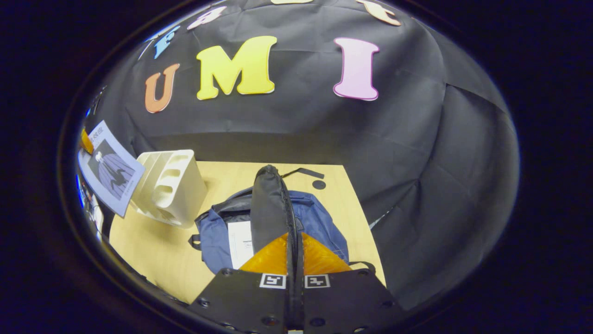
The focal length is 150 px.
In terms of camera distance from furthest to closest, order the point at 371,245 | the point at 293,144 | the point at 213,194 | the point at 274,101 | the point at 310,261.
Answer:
1. the point at 293,144
2. the point at 213,194
3. the point at 274,101
4. the point at 371,245
5. the point at 310,261

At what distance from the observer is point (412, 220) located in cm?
63.8

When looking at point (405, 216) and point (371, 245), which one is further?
point (405, 216)

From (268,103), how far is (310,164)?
1.245 feet

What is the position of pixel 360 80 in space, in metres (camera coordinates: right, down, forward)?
(0.238, -0.404, 0.394)

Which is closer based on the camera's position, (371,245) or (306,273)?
(306,273)

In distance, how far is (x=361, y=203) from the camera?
83.9 cm

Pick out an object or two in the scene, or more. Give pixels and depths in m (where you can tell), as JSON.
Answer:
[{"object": "bookshelf", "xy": [174, 185], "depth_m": 0.347}, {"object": "wooden table", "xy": [153, 250]}, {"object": "blue schoolbag", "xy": [319, 222], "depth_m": 0.415}, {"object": "white book", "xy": [239, 237], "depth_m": 0.390}, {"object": "black strap", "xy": [314, 174], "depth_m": 0.684}]

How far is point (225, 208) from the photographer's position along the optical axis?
1.407ft

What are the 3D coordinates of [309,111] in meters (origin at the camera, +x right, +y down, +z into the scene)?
(0.061, -0.299, 0.521)

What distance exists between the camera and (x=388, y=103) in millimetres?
439

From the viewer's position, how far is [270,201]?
0.579ft

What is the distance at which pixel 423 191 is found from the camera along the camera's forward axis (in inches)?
22.92

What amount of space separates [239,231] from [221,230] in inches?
2.21

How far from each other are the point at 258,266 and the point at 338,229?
42.5 cm

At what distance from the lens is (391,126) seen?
1.665ft

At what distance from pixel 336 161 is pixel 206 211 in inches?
23.82

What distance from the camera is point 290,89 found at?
46.7 cm
